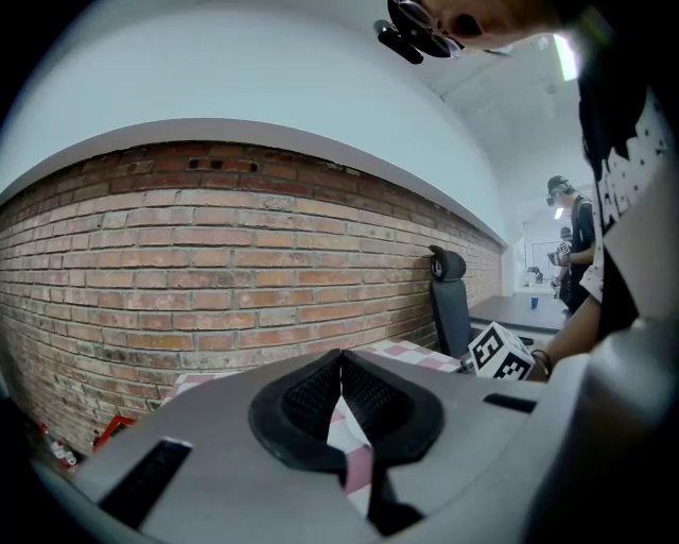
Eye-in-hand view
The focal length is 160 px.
Query: Please tell me the depth of the surface at (x=244, y=134) as seen from the camera.
Result: 0.328 m
Query: Quick sanity check: the black chair near (x=450, y=304) more than 0.9 m out from the camera?
Result: No
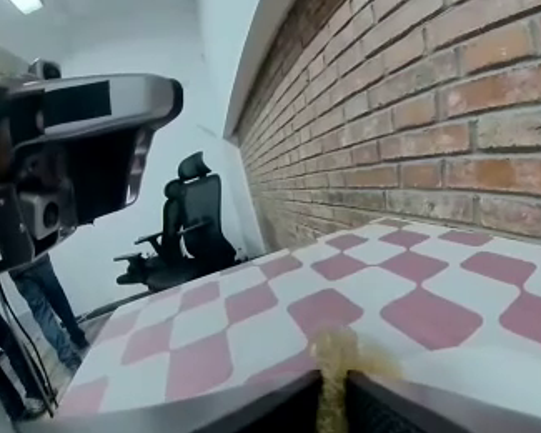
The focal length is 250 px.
Query: Please tell me the depth of the sponge near (x=335, y=432) as seen from the camera.
Result: 0.087 m
Query: Quick sanity check: the surface at (x=293, y=342) more than 0.4 m out from the camera?
Result: No
